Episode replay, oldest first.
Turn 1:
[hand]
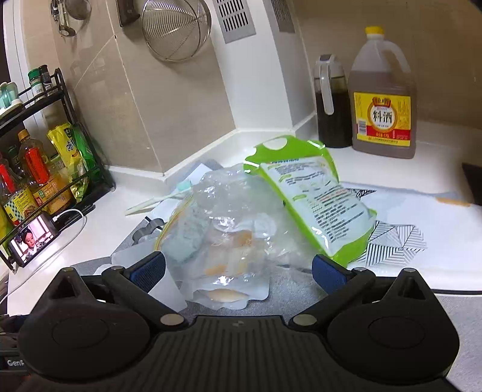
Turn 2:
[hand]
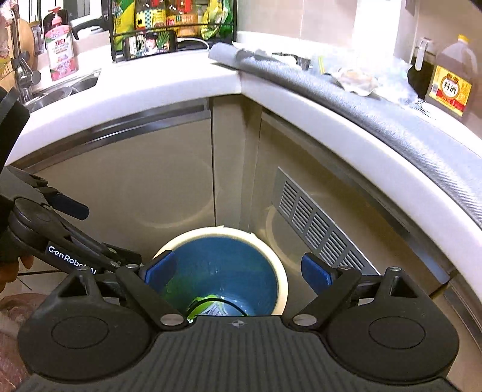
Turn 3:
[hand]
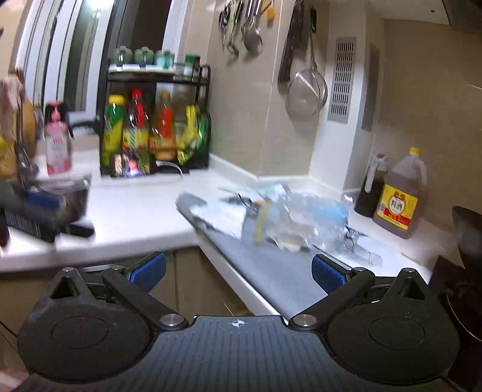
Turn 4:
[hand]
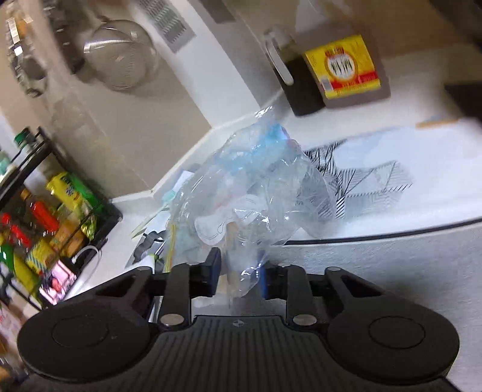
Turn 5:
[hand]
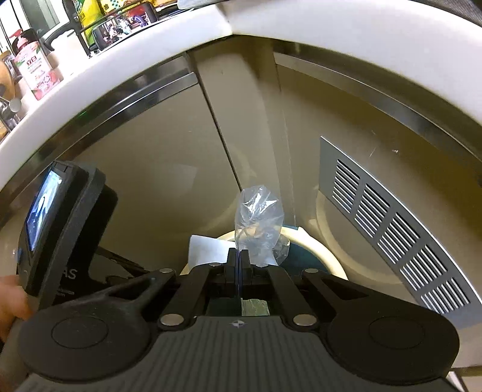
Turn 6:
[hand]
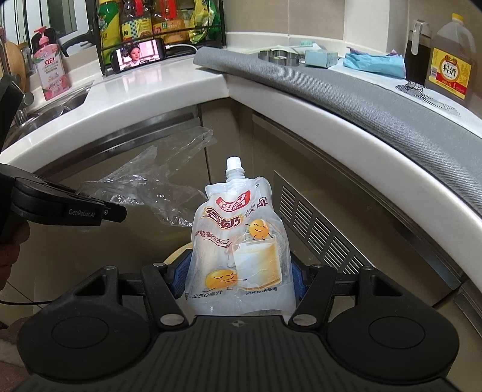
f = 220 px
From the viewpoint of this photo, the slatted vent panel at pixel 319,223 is 301 millimetres away.
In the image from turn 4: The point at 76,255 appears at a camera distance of 512 millimetres.
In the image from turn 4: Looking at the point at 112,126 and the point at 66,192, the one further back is the point at 66,192.
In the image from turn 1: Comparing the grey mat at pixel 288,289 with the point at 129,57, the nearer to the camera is the grey mat at pixel 288,289.
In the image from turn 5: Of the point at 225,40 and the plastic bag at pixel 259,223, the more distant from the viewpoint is the point at 225,40.
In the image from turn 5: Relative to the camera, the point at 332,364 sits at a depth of 38 millimetres.
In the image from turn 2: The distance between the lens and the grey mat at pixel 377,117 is 173 millimetres.
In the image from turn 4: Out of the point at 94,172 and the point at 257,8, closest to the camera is the point at 257,8.
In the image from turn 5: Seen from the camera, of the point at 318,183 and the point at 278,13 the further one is the point at 318,183.
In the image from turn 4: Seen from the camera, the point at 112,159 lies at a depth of 411 millimetres.
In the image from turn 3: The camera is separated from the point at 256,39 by 551 millimetres.
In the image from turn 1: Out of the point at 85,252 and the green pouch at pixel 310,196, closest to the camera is the green pouch at pixel 310,196.
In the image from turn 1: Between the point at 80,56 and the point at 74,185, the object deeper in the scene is the point at 74,185.
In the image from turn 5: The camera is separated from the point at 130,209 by 292 millimetres.
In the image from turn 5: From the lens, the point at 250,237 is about 158 millimetres away.
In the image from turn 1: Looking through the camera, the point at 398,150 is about 350 millimetres away.
